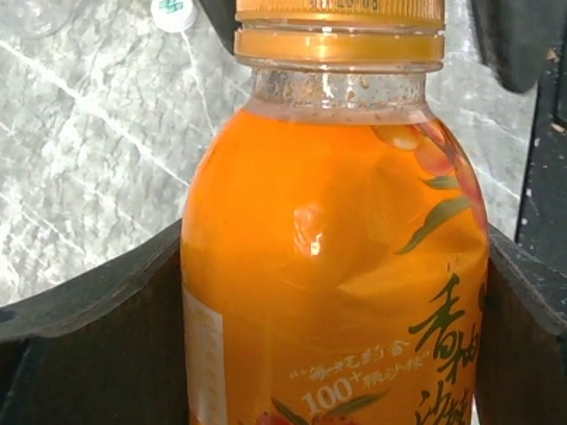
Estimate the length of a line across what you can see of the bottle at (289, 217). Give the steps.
True size: about 5.6 cm
Opposite edges: (183, 217), (484, 217)
Apparent size = 484 - 183 = 301 px
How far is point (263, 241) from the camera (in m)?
0.09
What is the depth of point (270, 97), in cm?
9.6
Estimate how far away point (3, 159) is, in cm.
36.4
